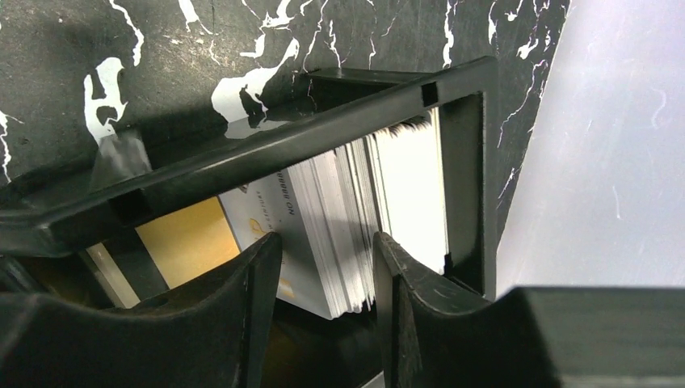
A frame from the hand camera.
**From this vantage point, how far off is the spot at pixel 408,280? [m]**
Around 0.088 metres

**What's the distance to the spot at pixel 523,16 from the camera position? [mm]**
Around 235 millimetres

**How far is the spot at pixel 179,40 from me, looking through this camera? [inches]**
Around 5.4 inches

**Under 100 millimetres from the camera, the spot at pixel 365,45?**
Nope

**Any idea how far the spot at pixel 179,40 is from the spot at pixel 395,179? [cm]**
Around 10.2 centimetres

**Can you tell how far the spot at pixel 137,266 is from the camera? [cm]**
Around 15.4 centimetres

